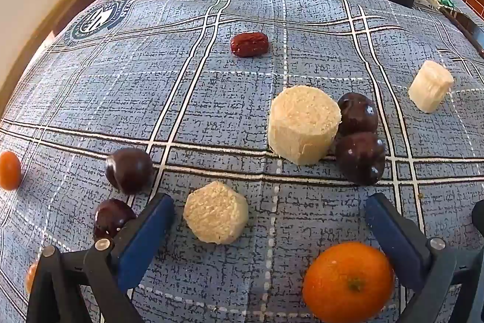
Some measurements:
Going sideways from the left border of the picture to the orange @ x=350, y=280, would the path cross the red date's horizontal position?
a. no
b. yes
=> b
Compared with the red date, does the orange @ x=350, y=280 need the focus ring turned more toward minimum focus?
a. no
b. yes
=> b
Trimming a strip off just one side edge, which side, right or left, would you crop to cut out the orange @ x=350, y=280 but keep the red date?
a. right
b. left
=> a
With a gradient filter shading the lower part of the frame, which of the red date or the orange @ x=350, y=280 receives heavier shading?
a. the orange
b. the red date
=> a
